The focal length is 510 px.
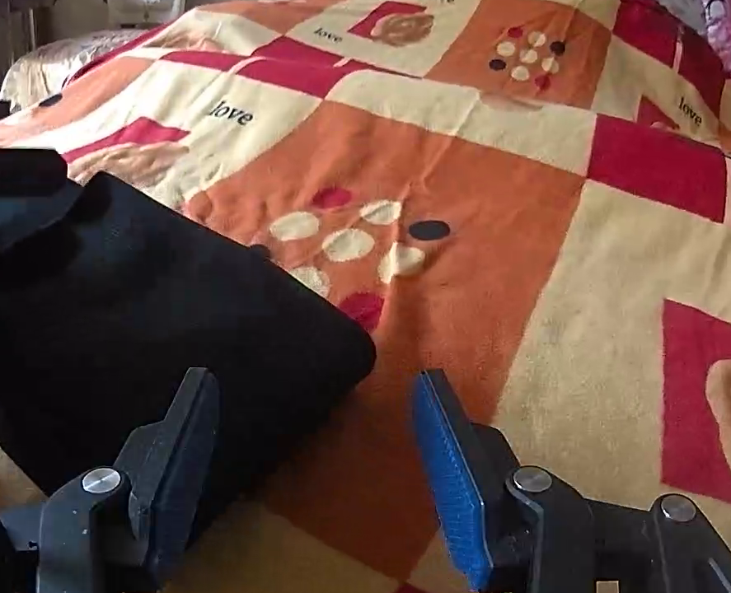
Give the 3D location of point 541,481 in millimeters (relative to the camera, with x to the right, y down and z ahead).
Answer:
(30, 32, 80)

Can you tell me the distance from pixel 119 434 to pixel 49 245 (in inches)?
4.24

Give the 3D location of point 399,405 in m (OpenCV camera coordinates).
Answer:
(0.015, 0.046, 0.212)

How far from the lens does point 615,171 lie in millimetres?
375

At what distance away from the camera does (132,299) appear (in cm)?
19.3

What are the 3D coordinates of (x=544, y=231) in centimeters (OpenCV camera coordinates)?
(12.8, -4.4, 34.7)

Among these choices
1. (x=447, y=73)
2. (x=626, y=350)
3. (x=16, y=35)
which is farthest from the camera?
(x=16, y=35)

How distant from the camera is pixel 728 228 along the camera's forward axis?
328 mm

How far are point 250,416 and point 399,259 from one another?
159 mm

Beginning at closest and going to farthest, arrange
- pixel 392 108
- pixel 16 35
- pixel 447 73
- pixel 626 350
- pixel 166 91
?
pixel 626 350 < pixel 392 108 < pixel 166 91 < pixel 447 73 < pixel 16 35

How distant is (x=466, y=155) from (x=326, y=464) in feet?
0.978

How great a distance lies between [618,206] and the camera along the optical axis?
35.8 centimetres

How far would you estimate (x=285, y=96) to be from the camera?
47.0 centimetres

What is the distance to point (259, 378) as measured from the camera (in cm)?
17.9

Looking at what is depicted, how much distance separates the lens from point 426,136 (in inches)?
16.56

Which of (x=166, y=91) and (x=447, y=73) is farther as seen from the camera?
(x=447, y=73)

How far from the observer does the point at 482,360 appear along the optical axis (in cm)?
24.0

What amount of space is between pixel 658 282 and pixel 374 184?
22.3 centimetres

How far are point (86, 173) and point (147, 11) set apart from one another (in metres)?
1.531

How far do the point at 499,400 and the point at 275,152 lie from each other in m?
0.290

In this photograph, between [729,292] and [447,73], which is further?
[447,73]

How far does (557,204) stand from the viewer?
1.194ft

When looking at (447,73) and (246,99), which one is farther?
(447,73)
